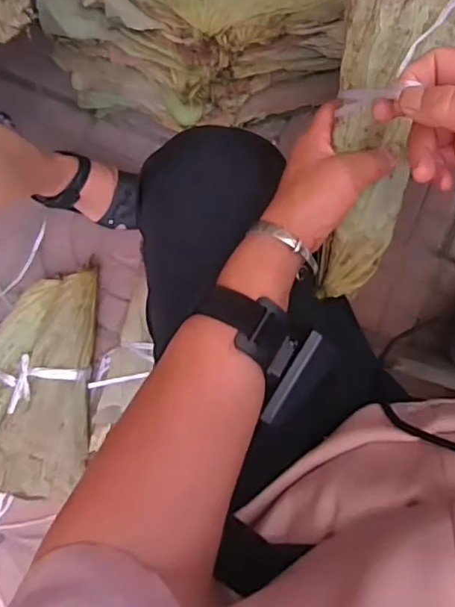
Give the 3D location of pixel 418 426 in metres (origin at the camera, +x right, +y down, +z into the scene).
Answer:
(0.130, 0.079, 0.367)

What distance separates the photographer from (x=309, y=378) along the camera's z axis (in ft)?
1.242

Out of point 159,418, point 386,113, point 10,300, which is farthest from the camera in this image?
point 10,300

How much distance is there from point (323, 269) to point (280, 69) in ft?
1.521

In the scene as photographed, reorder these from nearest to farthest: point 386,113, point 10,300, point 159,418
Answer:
1. point 386,113
2. point 159,418
3. point 10,300

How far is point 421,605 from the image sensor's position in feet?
0.780

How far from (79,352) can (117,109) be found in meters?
0.384

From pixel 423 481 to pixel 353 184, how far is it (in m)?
0.187

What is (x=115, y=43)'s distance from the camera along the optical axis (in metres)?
0.773

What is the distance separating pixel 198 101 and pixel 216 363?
557mm

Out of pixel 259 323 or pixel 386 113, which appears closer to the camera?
pixel 386 113

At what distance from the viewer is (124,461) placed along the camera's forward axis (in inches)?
12.90

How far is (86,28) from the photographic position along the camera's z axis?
0.772 meters

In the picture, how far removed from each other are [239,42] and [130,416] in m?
0.561

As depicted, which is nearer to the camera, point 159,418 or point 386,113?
point 386,113

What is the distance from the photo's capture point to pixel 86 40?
786mm

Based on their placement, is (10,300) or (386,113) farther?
(10,300)

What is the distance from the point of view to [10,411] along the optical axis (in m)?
0.879

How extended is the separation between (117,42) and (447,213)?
22.61 inches

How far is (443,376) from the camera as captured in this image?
2.473ft

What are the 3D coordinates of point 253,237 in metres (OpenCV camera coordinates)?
(0.019, -0.046, 0.357)

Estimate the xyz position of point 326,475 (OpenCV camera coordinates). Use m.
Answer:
(0.067, 0.104, 0.368)

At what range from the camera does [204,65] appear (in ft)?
2.381
